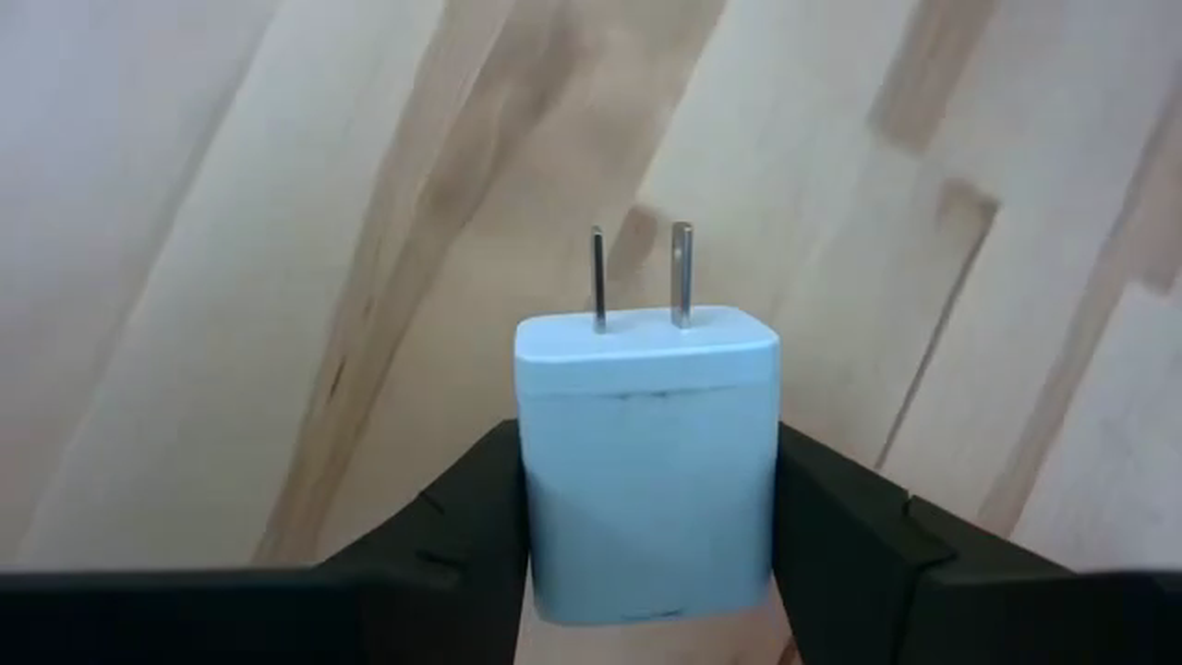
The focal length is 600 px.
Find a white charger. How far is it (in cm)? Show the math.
Location: (647, 388)
Endpoints: (522, 432), (776, 415)
Apparent span = √((776 - 522)² + (432 - 415)²) = 255 px
Real span ≈ 3.6 cm
Distance from the camera = focal length · real span / apparent span = 600 · 3.6 / 255 = 8.5 cm
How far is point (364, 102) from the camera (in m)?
0.13
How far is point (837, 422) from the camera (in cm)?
15.0
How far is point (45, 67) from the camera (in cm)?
12.1
